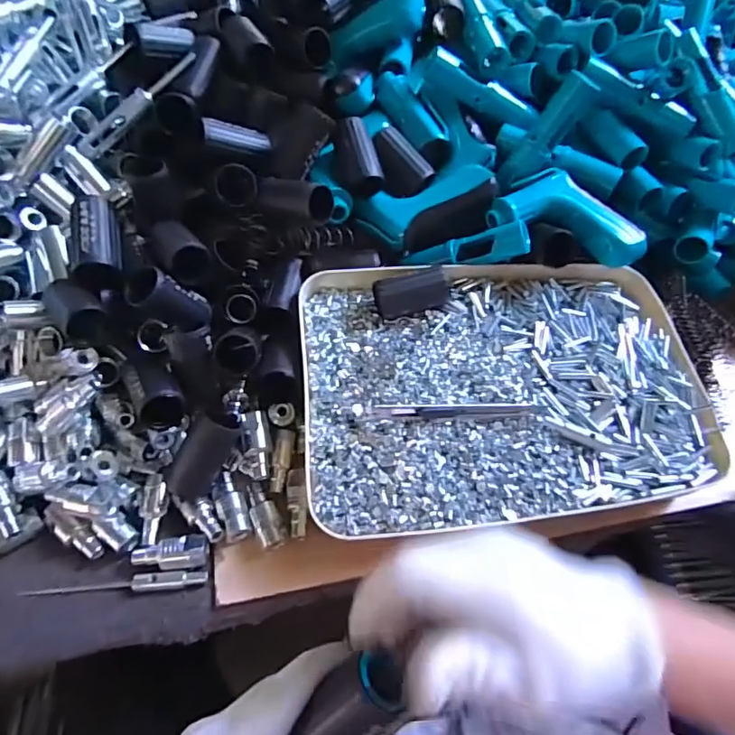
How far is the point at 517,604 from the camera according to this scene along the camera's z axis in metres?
0.220

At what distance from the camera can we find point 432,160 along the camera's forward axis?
0.492 meters

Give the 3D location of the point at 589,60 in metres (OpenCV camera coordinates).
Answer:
(0.210, -0.291, 0.482)

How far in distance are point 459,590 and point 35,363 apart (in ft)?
1.259

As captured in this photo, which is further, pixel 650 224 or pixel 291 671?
pixel 650 224

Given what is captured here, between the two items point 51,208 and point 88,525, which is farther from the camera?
point 51,208

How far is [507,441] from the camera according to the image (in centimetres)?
38.6

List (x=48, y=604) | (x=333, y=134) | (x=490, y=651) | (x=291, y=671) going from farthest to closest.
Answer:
(x=333, y=134), (x=48, y=604), (x=291, y=671), (x=490, y=651)

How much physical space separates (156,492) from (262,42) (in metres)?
0.400

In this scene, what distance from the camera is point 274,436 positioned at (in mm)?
411

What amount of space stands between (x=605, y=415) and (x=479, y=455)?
0.376 feet

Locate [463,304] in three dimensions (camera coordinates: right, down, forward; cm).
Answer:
(8.6, -5.6, 45.3)

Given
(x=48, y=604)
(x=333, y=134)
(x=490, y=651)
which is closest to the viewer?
(x=490, y=651)

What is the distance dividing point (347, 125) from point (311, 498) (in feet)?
1.032

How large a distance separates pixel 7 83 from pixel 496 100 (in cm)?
42.2

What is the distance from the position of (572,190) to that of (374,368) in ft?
0.819

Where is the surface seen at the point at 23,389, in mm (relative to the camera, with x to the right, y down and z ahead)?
(-261, 17, 385)

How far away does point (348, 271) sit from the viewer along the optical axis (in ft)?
1.441

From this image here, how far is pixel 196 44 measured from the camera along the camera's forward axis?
476mm

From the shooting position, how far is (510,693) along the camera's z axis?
0.212 meters

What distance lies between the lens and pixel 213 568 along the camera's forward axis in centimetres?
37.4

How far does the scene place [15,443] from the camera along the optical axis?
383mm
